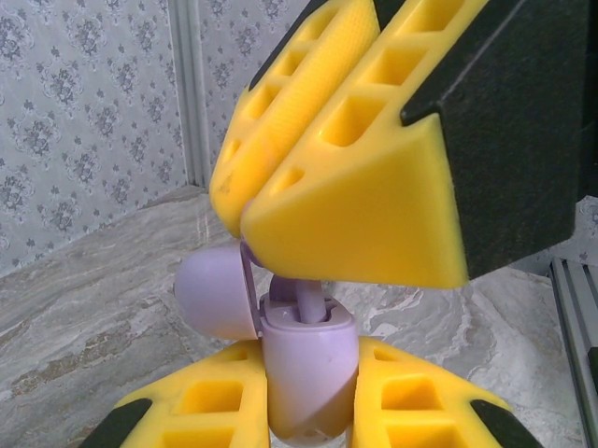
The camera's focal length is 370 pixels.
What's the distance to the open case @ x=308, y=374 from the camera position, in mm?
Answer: 69 millimetres
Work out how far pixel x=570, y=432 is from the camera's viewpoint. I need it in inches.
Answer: 13.5 inches
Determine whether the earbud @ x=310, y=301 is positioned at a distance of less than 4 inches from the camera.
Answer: Yes
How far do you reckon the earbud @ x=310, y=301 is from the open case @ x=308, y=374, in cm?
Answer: 1.4 centimetres
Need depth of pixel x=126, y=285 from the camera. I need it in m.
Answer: 0.501 metres
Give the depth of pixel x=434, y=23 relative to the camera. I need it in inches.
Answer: 2.6 inches
